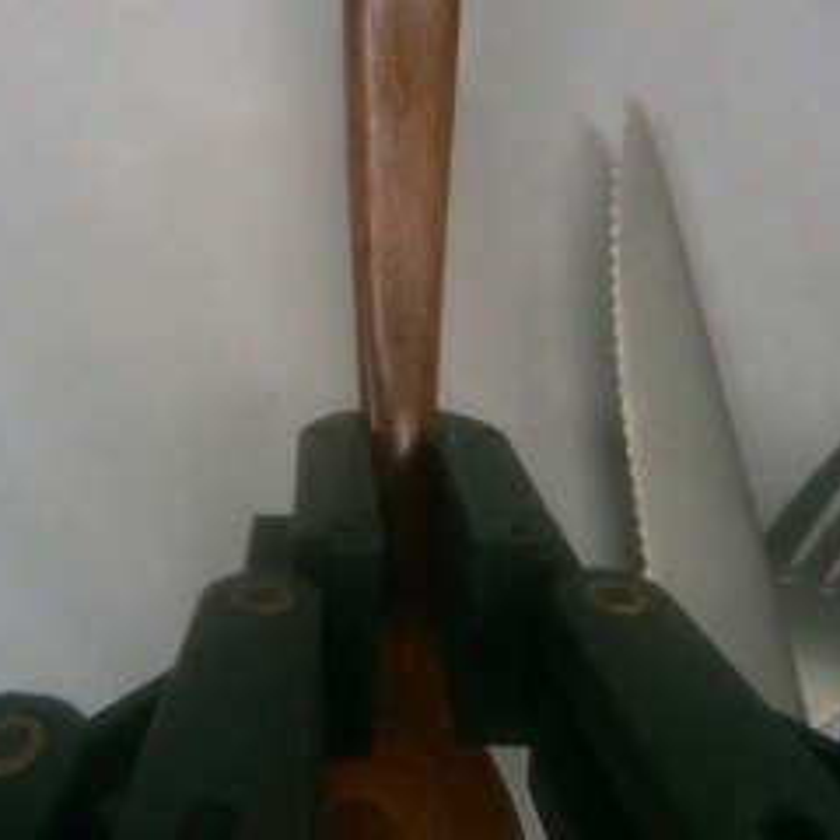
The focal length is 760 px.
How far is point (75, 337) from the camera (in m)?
0.14
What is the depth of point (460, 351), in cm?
12.8
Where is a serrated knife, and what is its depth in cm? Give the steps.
Position in the image: (691, 498)
Edges: (625, 431), (727, 406)
Size in pixels = √((727 − 625)² + (431 − 406)²) = 105 px
Real size ≈ 1.7 cm
Depth = focal length × real size ÷ size in pixels = 760 × 1.7 ÷ 105 = 12.3 cm
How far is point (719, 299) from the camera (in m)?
0.12
